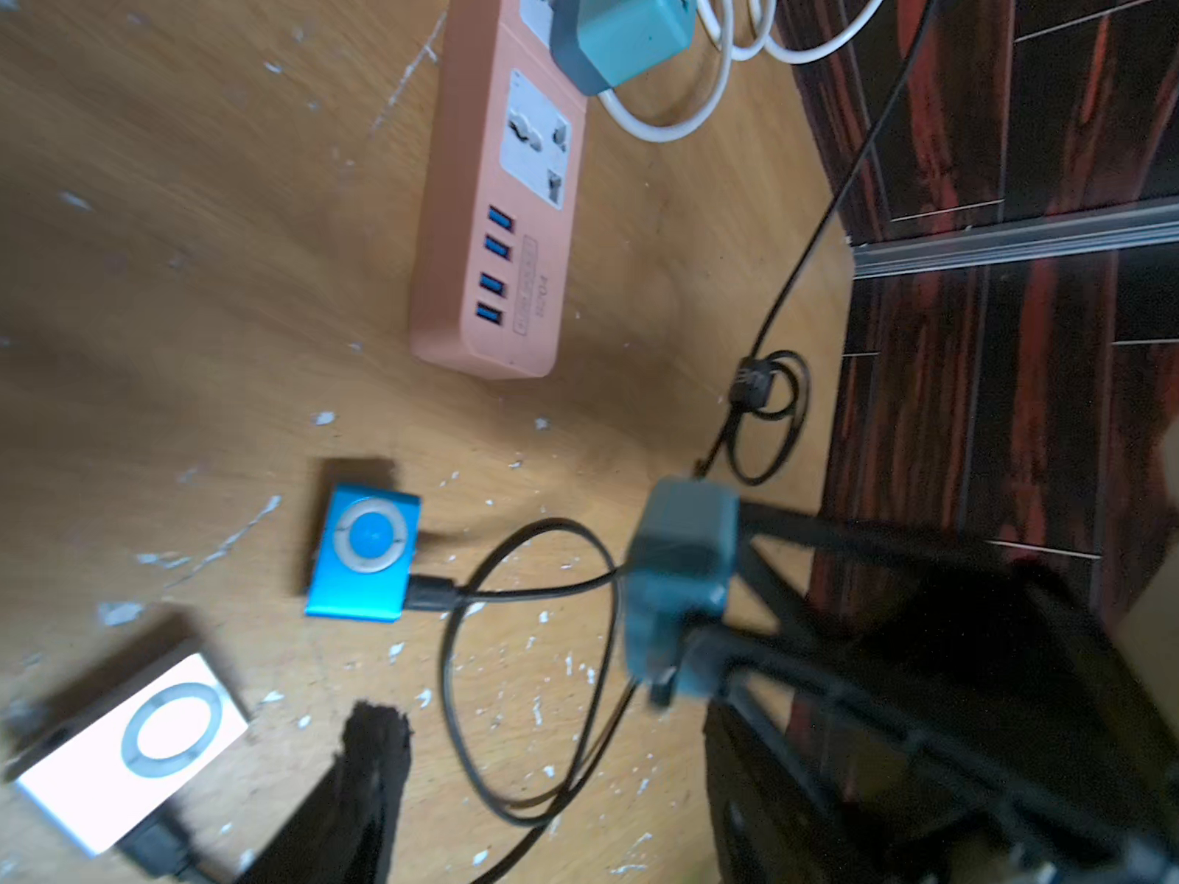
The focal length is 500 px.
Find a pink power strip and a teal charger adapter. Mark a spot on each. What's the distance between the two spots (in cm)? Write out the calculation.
Pink power strip: pixel (511, 112), depth: about 17.3 cm
Teal charger adapter: pixel (614, 38), depth: about 17.2 cm
Difference across the image: about 4.3 cm
Depth difference = 17.3 - 17.2 = 0.1 cm
Total distance = sqrt(difference across the image^2 + depth difference^2) = sqrt(4.3^2 + 0.1^2) = 4.3 cm
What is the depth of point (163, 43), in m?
0.12
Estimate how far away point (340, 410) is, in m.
0.17
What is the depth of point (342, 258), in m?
0.16
